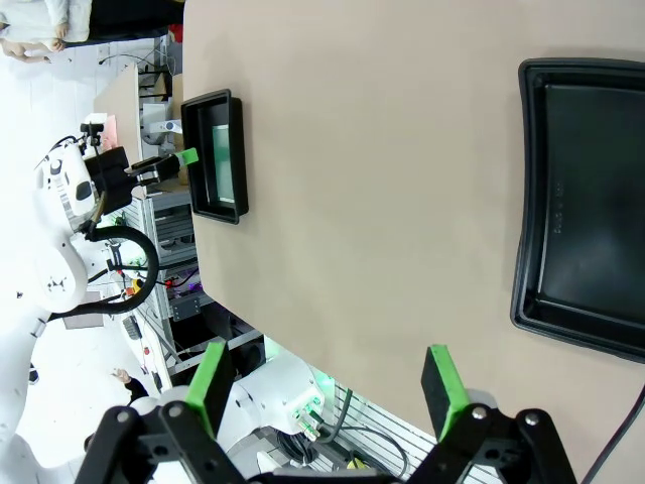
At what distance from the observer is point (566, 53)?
185mm

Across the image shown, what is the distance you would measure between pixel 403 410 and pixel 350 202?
0.816ft

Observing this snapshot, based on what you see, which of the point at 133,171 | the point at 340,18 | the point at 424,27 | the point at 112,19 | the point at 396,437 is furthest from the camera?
the point at 112,19

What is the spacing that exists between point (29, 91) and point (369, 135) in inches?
123.60

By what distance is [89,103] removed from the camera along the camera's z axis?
94.44 inches

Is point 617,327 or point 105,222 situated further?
point 105,222

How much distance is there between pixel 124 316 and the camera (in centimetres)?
208.2

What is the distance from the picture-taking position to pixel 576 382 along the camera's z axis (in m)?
0.23

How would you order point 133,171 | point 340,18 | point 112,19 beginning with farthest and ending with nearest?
point 112,19
point 133,171
point 340,18

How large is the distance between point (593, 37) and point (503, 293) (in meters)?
0.21

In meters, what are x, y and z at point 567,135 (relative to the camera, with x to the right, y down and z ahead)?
(0.172, -0.081, 0.203)

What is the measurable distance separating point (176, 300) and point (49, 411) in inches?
86.04

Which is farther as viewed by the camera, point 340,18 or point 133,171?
point 133,171

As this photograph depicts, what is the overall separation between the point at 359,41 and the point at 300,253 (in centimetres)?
26.0

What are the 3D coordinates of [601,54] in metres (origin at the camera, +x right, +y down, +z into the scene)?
(0.191, -0.134, 0.167)

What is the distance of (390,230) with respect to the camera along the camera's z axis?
345mm

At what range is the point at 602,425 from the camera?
217 millimetres

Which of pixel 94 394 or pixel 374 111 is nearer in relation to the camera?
pixel 374 111

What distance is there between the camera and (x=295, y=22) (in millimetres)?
358

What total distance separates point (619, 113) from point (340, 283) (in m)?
0.33

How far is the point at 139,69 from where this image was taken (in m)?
2.65

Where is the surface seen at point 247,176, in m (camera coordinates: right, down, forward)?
(-0.108, -0.105, 0.499)

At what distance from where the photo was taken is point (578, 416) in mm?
234
